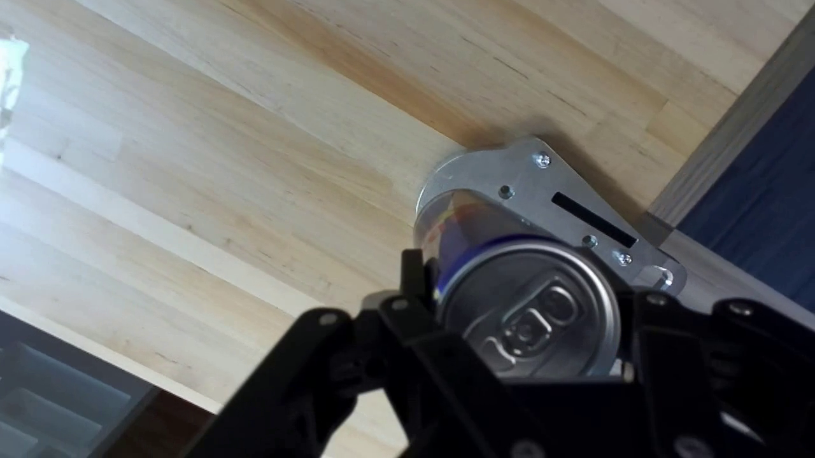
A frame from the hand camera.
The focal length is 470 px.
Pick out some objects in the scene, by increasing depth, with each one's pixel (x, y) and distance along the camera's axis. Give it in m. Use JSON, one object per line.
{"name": "silver metal bracket", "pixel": [526, 176], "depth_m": 0.460}
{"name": "clear plastic object", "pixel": [13, 51], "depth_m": 0.468}
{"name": "dark blue panel", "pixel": [759, 216], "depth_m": 1.216}

